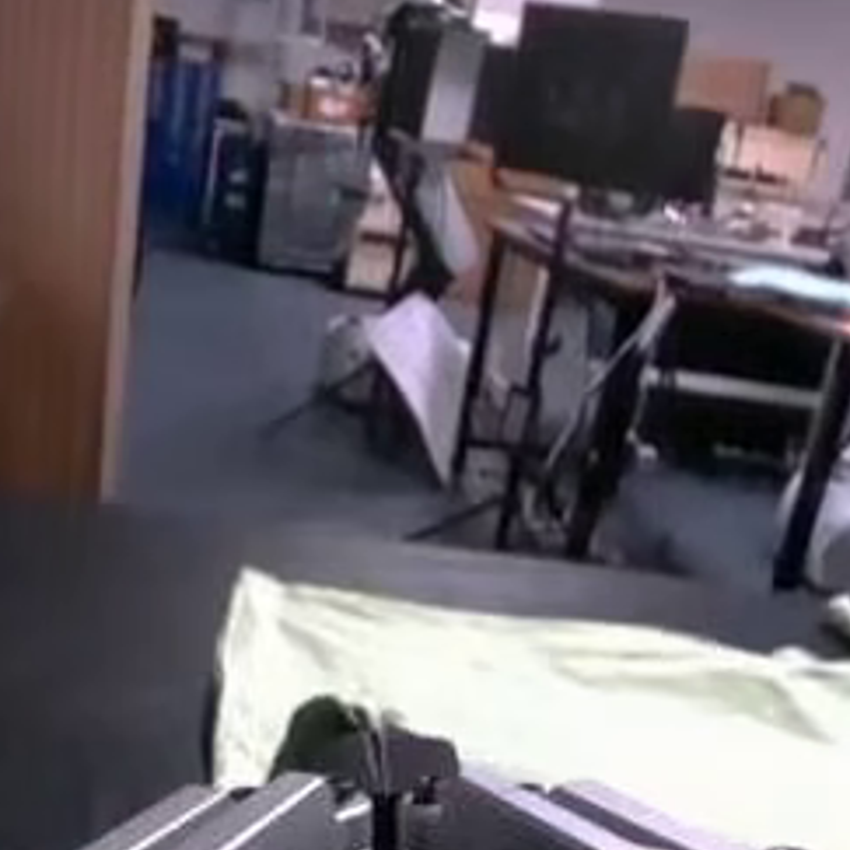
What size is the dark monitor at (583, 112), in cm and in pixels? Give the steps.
Actual size: about 30.8 cm
Edge pixels: (569, 180), (605, 13)
Size in pixels = sqrt((605 - 569)^2 + (180 - 13)^2) = 171 px
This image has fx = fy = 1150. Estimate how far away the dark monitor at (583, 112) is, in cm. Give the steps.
Distance from the camera = focal length * actual size / size in pixels = 1150 * 30.8 / 171 = 207.1 cm
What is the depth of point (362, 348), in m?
3.885
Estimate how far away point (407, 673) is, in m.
0.475
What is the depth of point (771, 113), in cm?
670.8
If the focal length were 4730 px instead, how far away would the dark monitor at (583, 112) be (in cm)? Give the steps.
Distance from the camera = focal length * actual size / size in pixels = 4730 * 30.8 / 171 = 852.0 cm
